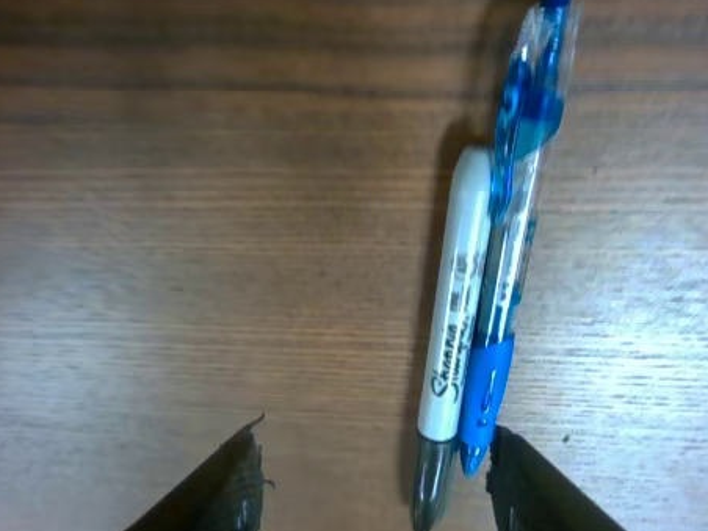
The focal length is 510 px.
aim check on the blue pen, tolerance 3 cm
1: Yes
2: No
2
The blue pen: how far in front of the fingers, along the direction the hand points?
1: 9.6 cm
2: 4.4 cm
2
